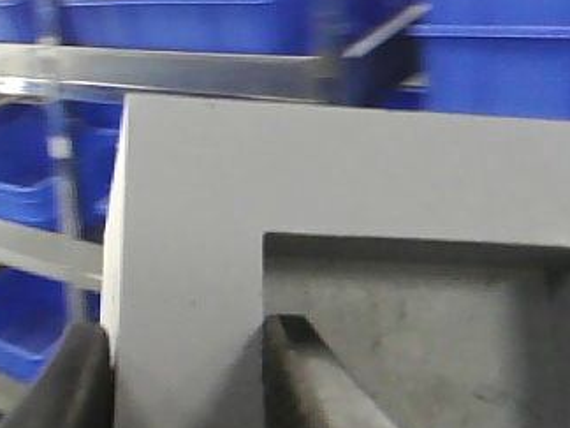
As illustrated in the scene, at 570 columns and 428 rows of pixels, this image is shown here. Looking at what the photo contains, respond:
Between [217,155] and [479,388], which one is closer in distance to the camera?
[217,155]

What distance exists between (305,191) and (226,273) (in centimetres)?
2.7

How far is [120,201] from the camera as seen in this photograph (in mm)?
177

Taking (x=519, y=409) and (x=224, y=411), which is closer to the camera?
(x=224, y=411)

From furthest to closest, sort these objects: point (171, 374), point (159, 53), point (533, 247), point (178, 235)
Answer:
point (159, 53) > point (533, 247) > point (178, 235) > point (171, 374)

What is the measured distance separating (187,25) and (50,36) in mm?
371

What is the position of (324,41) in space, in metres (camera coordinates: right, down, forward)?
(0.059, -0.265, 1.352)

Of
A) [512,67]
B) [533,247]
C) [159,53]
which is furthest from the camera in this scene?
[159,53]

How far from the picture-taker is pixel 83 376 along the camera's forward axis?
10.9 cm

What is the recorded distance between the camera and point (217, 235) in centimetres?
18.6

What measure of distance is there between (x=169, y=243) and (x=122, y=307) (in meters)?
0.041

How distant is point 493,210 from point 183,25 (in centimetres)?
139.4

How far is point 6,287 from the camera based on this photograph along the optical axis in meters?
2.404

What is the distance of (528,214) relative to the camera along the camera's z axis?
0.190 m

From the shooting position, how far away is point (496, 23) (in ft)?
4.278

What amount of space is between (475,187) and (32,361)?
1.991 meters

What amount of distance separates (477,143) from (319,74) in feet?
4.025

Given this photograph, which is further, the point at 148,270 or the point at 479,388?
the point at 479,388

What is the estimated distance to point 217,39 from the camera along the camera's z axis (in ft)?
4.897

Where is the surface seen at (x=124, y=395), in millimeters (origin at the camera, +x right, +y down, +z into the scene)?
(-21, 24, 114)

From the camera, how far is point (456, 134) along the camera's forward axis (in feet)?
0.584

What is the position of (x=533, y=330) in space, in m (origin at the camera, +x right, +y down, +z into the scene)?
(0.056, 0.026, 0.213)

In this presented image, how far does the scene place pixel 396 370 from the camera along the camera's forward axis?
0.205 metres
